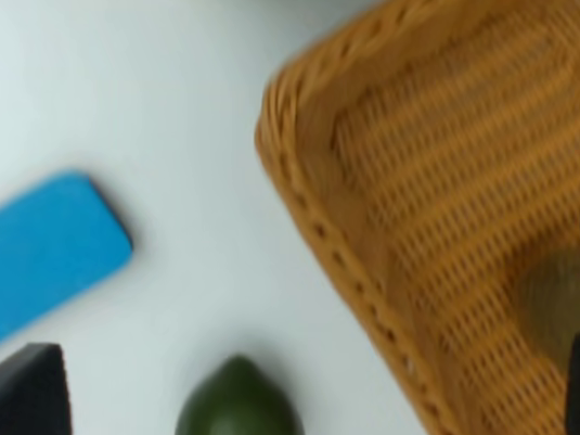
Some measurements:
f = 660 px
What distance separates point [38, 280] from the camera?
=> 11.6 in
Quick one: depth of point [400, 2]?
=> 10.0 in
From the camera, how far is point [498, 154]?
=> 12.6 in
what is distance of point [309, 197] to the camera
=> 9.9 in
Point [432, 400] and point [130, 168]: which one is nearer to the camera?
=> point [432, 400]
